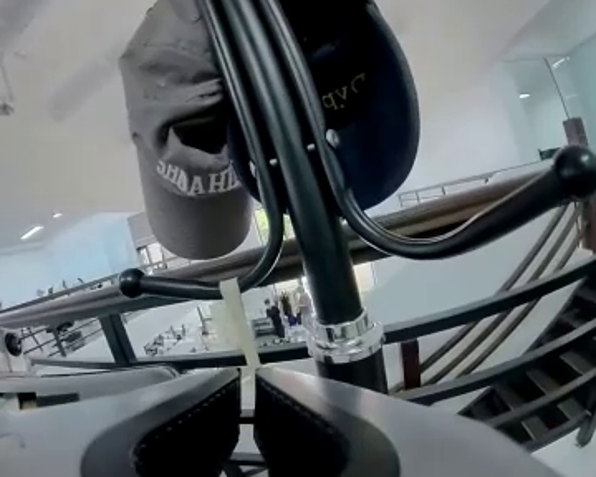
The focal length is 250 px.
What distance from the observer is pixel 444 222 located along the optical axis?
0.414 meters

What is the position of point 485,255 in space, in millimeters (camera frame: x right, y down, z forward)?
(1595, 131, 1927)

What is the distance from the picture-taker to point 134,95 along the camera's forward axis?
15.6 centimetres

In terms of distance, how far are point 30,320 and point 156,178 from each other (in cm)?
95.8

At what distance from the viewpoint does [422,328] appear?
46.8 centimetres

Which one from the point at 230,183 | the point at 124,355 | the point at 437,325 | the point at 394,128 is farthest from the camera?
the point at 124,355

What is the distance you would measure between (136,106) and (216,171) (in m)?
0.084

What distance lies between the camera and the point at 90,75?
7.001 ft

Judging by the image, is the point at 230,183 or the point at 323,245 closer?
the point at 323,245

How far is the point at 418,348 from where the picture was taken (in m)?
1.834

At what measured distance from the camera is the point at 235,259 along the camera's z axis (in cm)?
47.4

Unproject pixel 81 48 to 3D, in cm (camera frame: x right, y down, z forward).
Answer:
(-223.8, -214.8, 173.3)

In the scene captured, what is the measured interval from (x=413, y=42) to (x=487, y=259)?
3302mm

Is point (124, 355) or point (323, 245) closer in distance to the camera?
point (323, 245)

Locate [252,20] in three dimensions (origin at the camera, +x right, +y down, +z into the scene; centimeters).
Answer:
(-2.5, -14.8, 13.8)

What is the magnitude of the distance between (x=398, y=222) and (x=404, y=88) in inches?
12.78

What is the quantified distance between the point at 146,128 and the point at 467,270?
237.4cm

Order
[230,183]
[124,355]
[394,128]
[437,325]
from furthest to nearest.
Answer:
[124,355]
[437,325]
[230,183]
[394,128]

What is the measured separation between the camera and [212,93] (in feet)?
0.532

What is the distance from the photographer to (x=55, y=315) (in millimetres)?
531

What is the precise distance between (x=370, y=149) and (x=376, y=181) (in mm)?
20

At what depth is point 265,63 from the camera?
0.140 m

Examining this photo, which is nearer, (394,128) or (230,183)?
(394,128)
